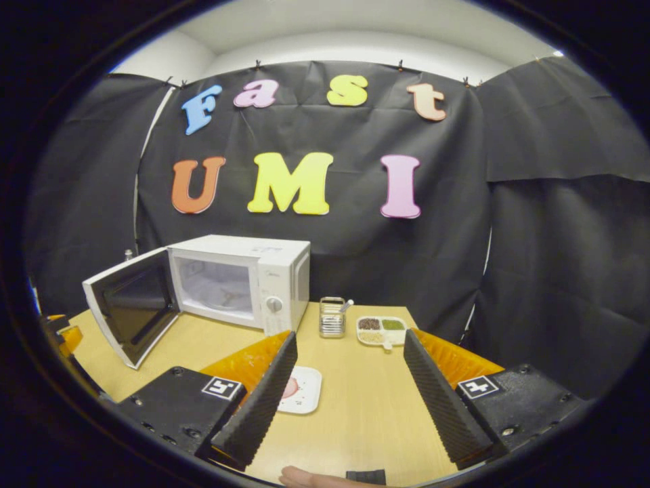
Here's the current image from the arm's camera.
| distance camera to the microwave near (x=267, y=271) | 20.1 inches. |
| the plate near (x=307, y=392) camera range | 13.6 inches. |
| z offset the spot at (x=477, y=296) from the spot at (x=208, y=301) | 6.1 inches. |
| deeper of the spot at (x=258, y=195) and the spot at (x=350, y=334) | The spot at (x=258, y=195). |
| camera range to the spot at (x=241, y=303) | 25.1 inches. |
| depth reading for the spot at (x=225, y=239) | 30.7 inches. |
